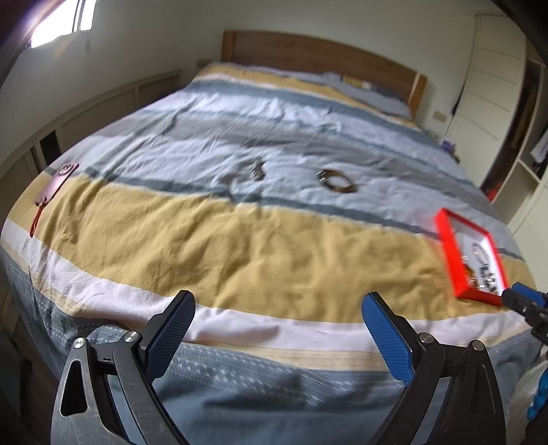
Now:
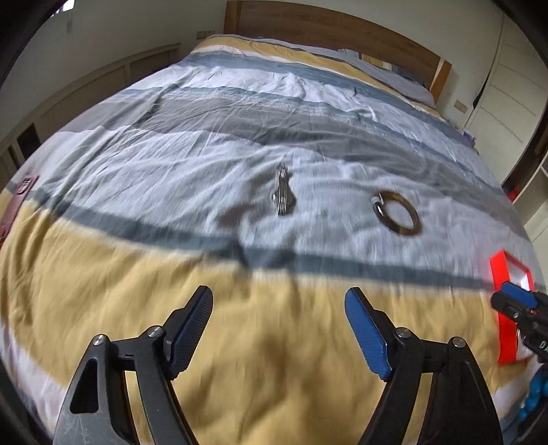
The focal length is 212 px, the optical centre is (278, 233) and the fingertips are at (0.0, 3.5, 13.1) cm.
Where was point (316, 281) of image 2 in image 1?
[273, 207]
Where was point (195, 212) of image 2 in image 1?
[206, 177]
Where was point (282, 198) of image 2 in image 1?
[257, 173]
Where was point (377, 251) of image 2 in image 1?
[315, 198]
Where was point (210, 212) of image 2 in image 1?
[214, 177]
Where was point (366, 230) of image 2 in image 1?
[310, 188]
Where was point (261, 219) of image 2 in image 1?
[243, 181]
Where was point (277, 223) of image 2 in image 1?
[253, 183]
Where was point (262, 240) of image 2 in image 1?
[243, 190]
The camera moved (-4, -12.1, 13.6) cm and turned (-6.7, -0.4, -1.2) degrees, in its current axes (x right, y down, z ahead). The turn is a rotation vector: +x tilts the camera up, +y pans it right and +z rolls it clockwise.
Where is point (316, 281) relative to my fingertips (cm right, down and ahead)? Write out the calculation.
Match in image 1: (273, 207)
Lens distortion: small
With the camera's turn undone = (273, 207) rotated by (6.7, 0.4, 1.2) degrees = (275, 181)
Parallax in y = 181 - 281 = -100 px
Pixels from centre = 181 - 233 = -52 px
Depth = (focal length · move down - pixels from centre · move ahead) / parallax = (212 · (-12.1) - (-52) · 13.6) / (-100) = (-2565.2 - (-707.2)) / (-100) = -1858 / (-100) = 18.6 cm
Right of the camera ≈ 3.5 cm
Down from the camera ≈ 4.4 cm
From the fingertips = (right, down, depth) - fingertips = (3.5, 4.4, 18.6) - (0.0, 3.5, 13.1) = (3.5, 0.9, 5.5) cm
If I closed now, would that point be between the fingertips? no
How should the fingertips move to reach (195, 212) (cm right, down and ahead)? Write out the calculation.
Match in image 1: (206, 177)
Lens distortion: too large to triangulate
Estimated depth ≈ 20.3 cm
Right of the camera ≈ -8.4 cm
Down from the camera ≈ -2.1 cm
From the fingertips = (right, down, depth) - fingertips = (-8.4, -2.1, 20.3) - (0.0, 3.5, 13.1) = (-8.4, -5.6, 7.2) cm
If I closed now, would that point be between the fingertips? no
